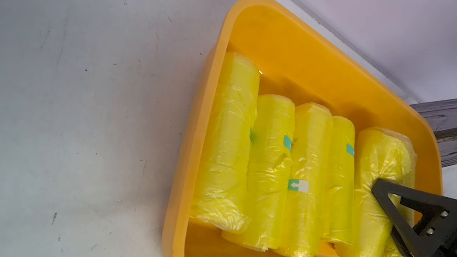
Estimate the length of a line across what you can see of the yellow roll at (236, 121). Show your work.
Physical span ≈ 13.3 cm
Endpoints: (218, 227), (247, 58)
Span in the image = √((247 − 218)² + (227 − 58)²) = 171 px
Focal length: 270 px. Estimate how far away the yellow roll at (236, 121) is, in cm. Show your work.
Depth = focal length × physical span / span in the image = 270 × 13.3 / 171 = 21.0 cm
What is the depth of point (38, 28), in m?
0.20
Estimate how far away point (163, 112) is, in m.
0.24
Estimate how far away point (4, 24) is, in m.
0.19
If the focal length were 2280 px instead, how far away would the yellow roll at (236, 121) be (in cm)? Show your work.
Depth = focal length × physical span / span in the image = 2280 × 13.3 / 171 = 177.3 cm
